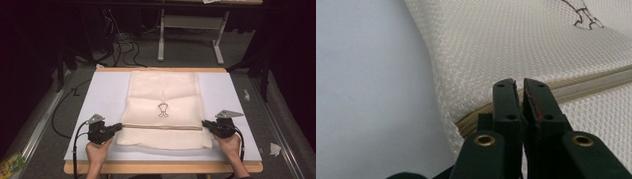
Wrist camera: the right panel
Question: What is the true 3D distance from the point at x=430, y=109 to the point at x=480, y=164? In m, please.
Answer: The segment joining the point at x=430, y=109 and the point at x=480, y=164 has a length of 0.110 m.

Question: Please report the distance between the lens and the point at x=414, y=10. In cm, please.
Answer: Looking through the camera, the point at x=414, y=10 is about 20.1 cm away.

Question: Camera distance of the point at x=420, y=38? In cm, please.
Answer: The point at x=420, y=38 is at a depth of 20.0 cm.

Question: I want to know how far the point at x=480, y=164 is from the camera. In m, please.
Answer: The z-distance from the camera to the point at x=480, y=164 is 0.064 m.

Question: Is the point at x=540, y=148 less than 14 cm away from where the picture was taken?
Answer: yep

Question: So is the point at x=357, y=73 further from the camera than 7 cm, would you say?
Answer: yep

